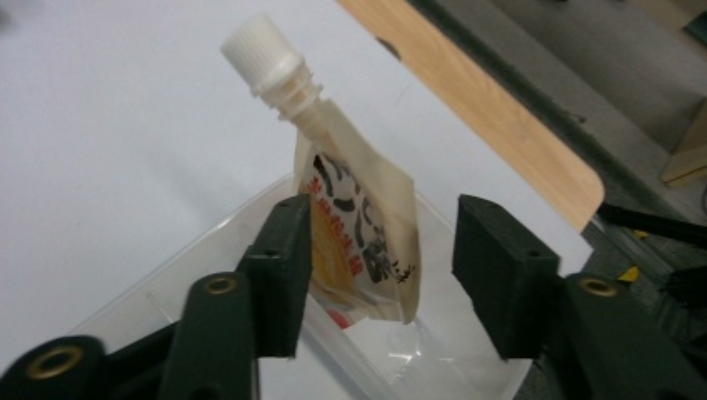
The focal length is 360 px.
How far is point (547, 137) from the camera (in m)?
0.362
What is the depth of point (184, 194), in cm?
24.2
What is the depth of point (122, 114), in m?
0.253
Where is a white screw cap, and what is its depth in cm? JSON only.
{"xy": [259, 52], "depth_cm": 10.1}
